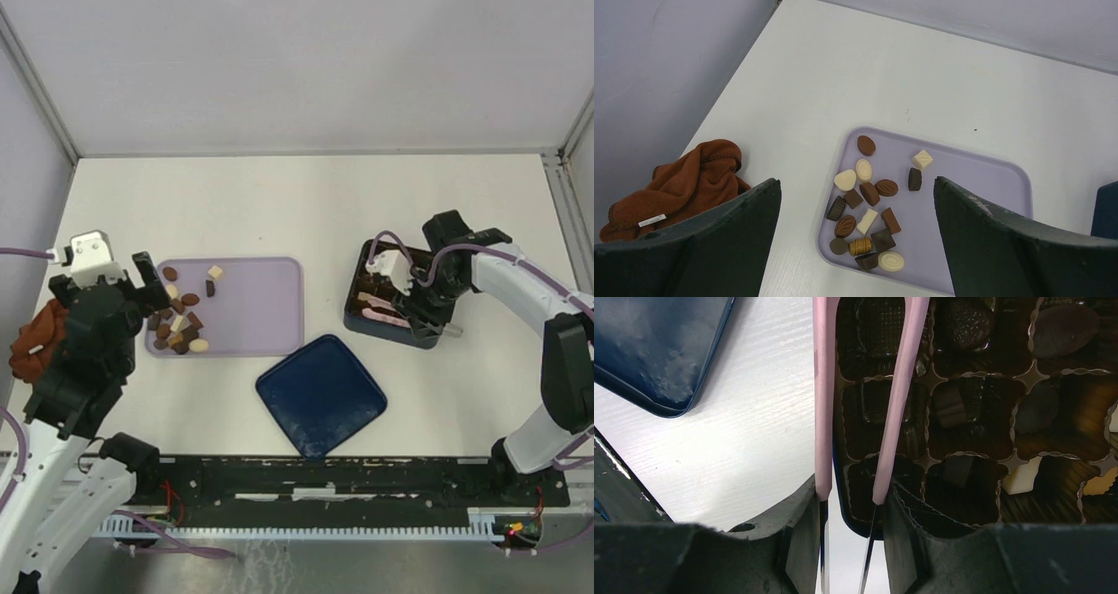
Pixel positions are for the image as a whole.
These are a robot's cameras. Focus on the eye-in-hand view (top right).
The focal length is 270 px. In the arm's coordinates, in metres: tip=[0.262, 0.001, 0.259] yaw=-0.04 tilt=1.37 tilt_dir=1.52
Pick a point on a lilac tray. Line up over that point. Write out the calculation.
Lilac tray: pixel (977, 185)
Where the gripper would land: (846, 246)
Gap right in the image ≈ 0.208 m
Gap up in the image ≈ 0.093 m
Image right, in the arm's axes = (cos(yaw), sin(yaw)) = (cos(-0.04), sin(-0.04)) = (0.999, -0.040)
Image up, in the arm's axes = (-sin(yaw), cos(yaw)) = (0.040, 0.999)
Move = gap right × image right + gap up × image up = 0.208 × (0.999, -0.040) + 0.093 × (0.040, 0.999) = (0.212, 0.085) m
Goal = tip + move = (0.262, 0.001) + (0.212, 0.085) = (0.474, 0.086) m
Distance to move = √(0.212² + 0.085²) = 0.228 m
Lined up already (within 0.02 m)? 0.228 ≥ 0.02, so no
